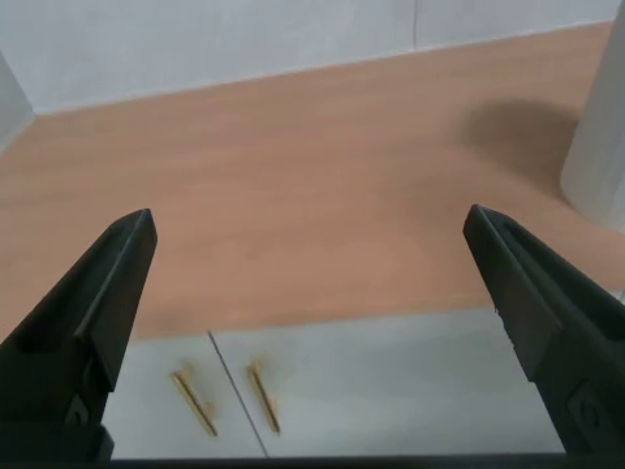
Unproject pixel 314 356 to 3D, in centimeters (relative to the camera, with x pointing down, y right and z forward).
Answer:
(13.4, 0.1, 47.3)

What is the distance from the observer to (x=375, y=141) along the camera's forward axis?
619 mm

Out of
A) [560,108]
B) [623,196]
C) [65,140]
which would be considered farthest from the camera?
[65,140]

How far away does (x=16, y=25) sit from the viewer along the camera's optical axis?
0.77 metres

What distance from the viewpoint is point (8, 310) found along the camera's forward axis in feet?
1.44

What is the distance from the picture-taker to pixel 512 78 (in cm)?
72.7

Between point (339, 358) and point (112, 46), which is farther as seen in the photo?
point (112, 46)

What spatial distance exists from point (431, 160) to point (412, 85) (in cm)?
25.4

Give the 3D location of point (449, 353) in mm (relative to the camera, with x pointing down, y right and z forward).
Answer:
(133, 151, 487)

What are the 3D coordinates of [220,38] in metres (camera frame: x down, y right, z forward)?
(-0.377, -0.178, 0.819)

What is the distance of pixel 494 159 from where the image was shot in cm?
54.9

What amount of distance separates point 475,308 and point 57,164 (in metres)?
0.67

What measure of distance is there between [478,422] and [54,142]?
0.85 metres

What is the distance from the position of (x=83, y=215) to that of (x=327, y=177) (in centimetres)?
33.1

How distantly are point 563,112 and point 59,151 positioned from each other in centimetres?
79.9

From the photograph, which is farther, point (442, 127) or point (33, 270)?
point (442, 127)

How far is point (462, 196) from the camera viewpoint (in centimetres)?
49.9

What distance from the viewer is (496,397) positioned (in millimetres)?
578

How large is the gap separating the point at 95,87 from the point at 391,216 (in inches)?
27.98

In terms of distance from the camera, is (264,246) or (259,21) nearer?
(264,246)

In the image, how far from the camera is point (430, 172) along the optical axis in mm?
542

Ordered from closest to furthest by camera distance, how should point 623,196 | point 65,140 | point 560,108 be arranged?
point 623,196 → point 560,108 → point 65,140

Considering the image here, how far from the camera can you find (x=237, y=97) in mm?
811
